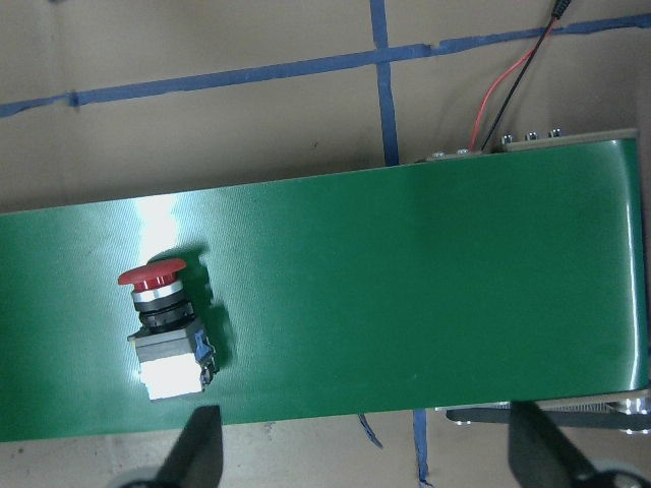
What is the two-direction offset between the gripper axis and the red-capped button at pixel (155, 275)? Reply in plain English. The horizontal and vertical correction to target the red-capped button at pixel (155, 275) is 4.4 inches to the left and 1.0 inches up.
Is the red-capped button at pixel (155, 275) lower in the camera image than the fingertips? No.
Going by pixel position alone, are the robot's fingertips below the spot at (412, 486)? No.
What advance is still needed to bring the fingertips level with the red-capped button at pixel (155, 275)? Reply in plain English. Depth-wise, along the approach, the red-capped button at pixel (155, 275) lies in front of the fingers by 4.7 inches.
